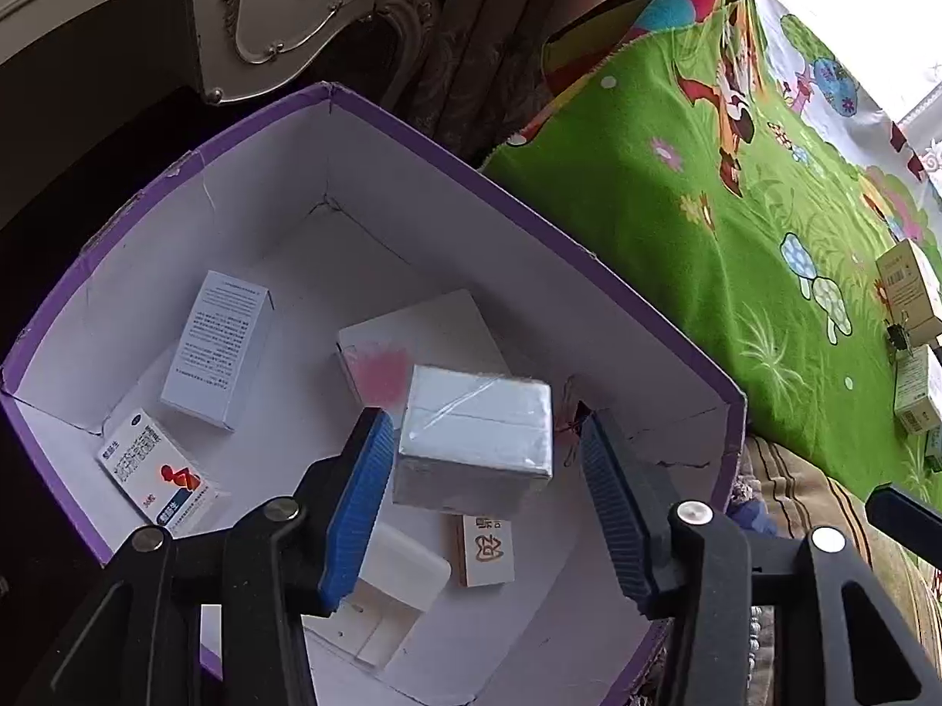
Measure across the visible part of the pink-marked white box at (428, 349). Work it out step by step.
Actual size ≈ 8.9 cm
Opposite edges: (352, 386), (485, 323)
Apparent size = √((485 − 352)² + (386 − 323)²) = 147 px
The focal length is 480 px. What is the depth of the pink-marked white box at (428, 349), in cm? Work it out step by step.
Distance = focal length × actual size / apparent size = 480 × 8.9 / 147 = 29.1 cm
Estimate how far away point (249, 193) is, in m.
0.251
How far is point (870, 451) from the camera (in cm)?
26.0
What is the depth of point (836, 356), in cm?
28.4
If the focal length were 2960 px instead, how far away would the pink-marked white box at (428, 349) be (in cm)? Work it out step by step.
Distance = focal length × actual size / apparent size = 2960 × 8.9 / 147 = 179.2 cm
